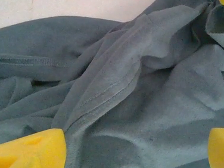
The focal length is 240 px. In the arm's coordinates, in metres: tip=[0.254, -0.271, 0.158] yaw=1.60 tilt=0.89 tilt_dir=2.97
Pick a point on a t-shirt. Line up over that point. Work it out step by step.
T-shirt: at (139, 89)
Going straight down, the gripper lands at: (111, 147)
Gap right in the picture ~ 0.021 m
Gap up in the picture ~ 0.043 m
Picture right, in the arm's axes = (cos(yaw), sin(yaw)) = (cos(1.60), sin(1.60)) = (-0.029, 1.000)
Picture up, in the arm's axes = (-sin(yaw), cos(yaw)) = (-1.000, -0.029)
Move = gap right * picture right + gap up * picture up = 0.021 * (-0.029, 1.000) + 0.043 * (-1.000, -0.029) = (-0.044, 0.020) m
Target = tip + move = (0.254, -0.271) + (-0.044, 0.020) = (0.210, -0.251) m
Distance to move = sqrt((-0.044)**2 + 0.020**2) = 0.048 m
Already lined up (within 0.02 m)? 0.048 >= 0.02, so no
